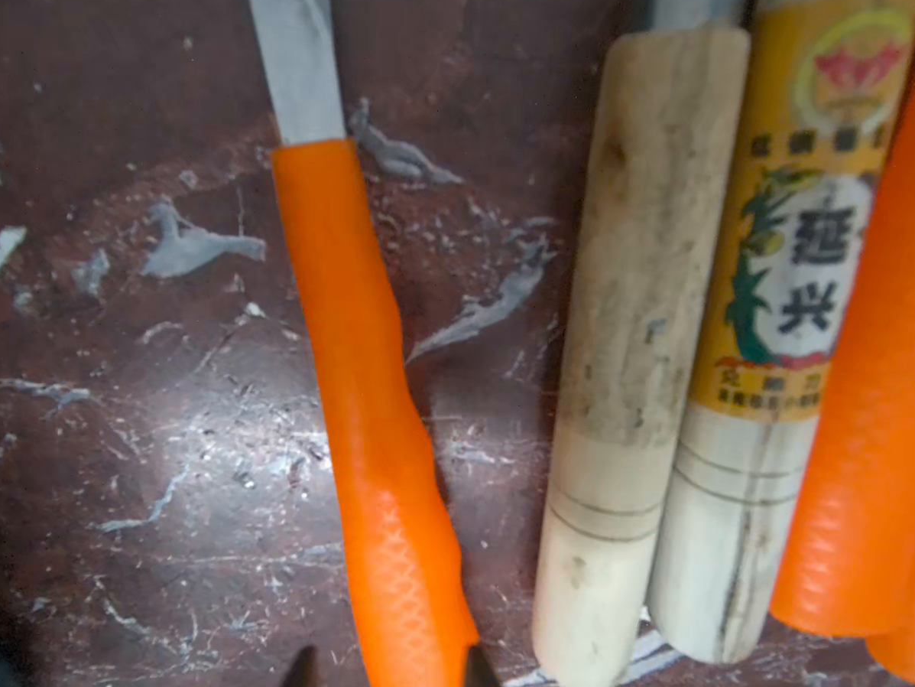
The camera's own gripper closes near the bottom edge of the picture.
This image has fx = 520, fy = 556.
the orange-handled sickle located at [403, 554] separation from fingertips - 22 millimetres.
